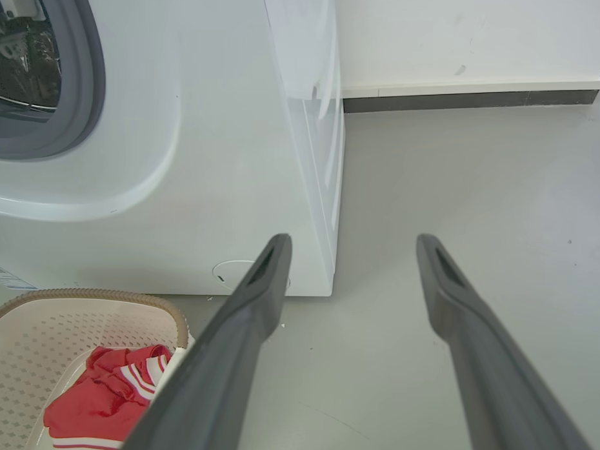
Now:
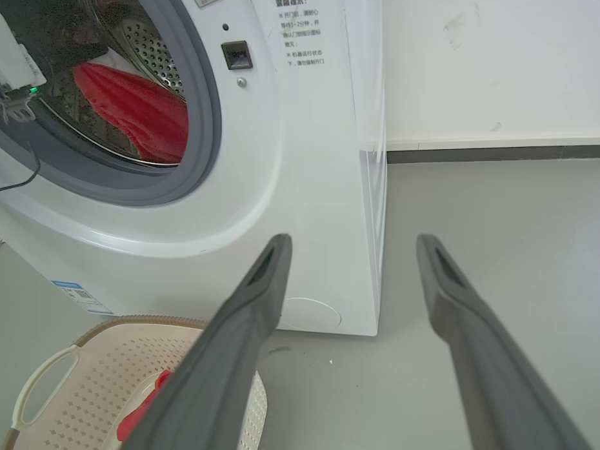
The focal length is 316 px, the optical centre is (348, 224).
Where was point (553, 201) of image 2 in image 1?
[516, 149]
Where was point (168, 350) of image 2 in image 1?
[100, 325]
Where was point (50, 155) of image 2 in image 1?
out of view
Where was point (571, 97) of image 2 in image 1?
[538, 36]
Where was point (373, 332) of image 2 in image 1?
[328, 292]
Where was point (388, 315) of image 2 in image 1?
[343, 274]
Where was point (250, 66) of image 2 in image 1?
out of view
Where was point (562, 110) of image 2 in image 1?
[528, 50]
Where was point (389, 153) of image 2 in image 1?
[345, 101]
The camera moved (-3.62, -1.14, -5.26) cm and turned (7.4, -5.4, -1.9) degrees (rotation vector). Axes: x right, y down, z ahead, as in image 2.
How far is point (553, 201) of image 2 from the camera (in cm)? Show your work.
Same point in image 1: (516, 149)
Lens distortion: small
With the camera's turn undone = (516, 149) rotated by (-7.4, 5.4, 1.9) degrees = (554, 194)
Parallax in y = 194 - 201 = -7 px, too small to triangulate
Depth ~ 79.4 cm
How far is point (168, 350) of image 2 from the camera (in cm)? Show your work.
Same point in image 1: (100, 325)
Lens distortion: too large to triangulate
Depth ~ 52.5 cm
